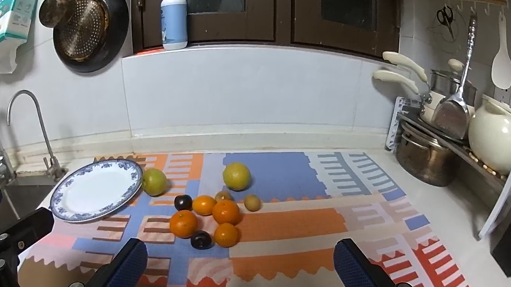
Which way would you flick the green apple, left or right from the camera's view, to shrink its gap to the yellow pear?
right
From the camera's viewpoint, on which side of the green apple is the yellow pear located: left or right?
right
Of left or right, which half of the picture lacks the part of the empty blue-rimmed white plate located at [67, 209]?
right
